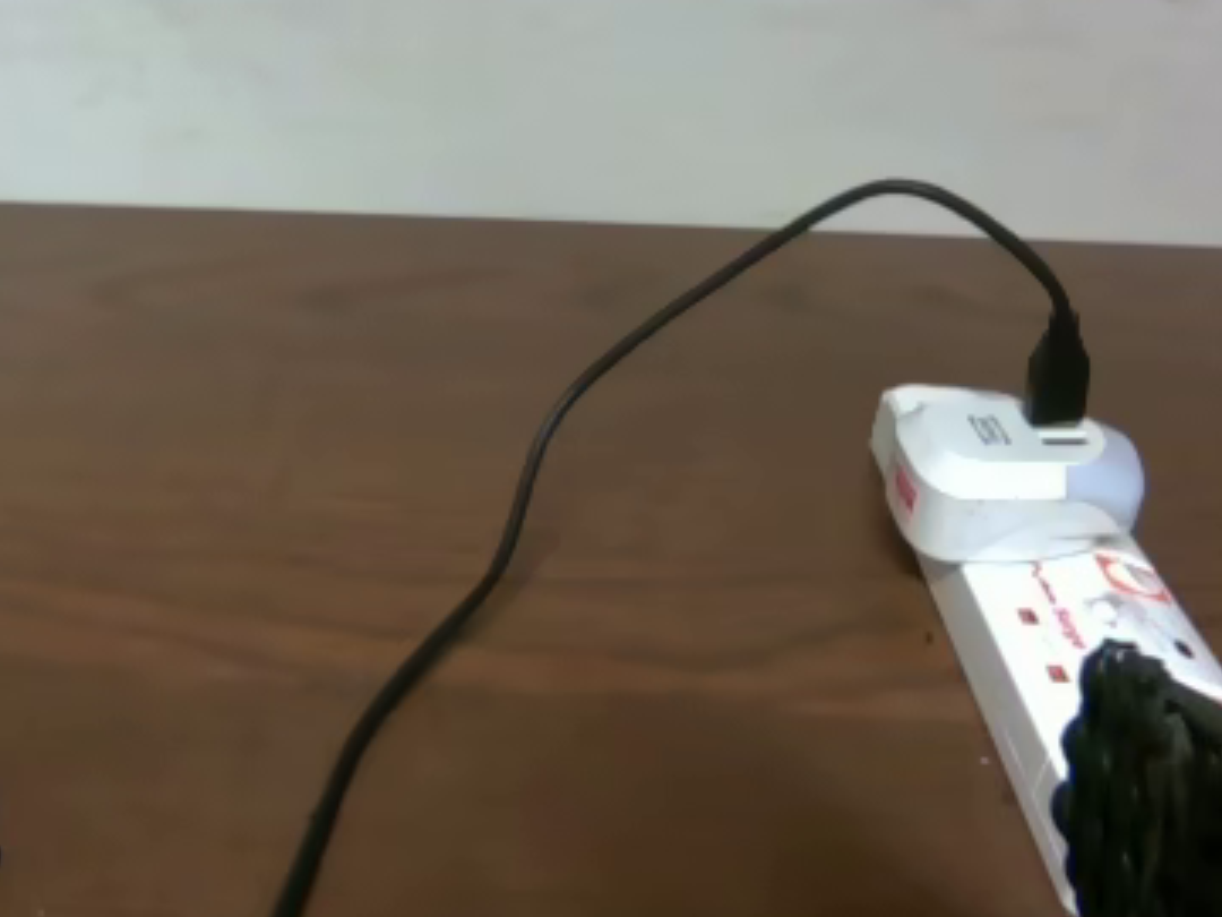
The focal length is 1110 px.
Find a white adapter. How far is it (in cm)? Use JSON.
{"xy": [1016, 497], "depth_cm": 32.3}
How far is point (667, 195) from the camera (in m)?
0.61
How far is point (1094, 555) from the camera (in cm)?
33.1
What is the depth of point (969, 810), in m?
0.29
